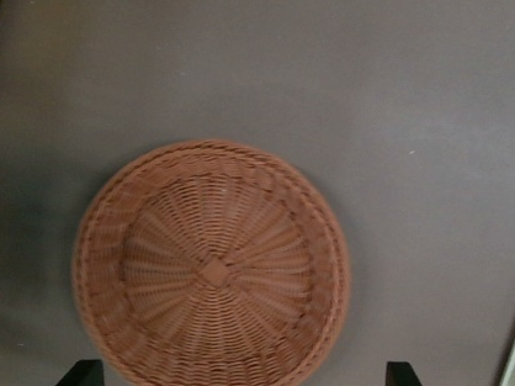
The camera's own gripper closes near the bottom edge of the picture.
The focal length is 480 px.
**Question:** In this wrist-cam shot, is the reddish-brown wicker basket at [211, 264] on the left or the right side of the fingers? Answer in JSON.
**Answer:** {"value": "left"}

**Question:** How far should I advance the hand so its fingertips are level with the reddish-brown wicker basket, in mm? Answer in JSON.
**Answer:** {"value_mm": 373}

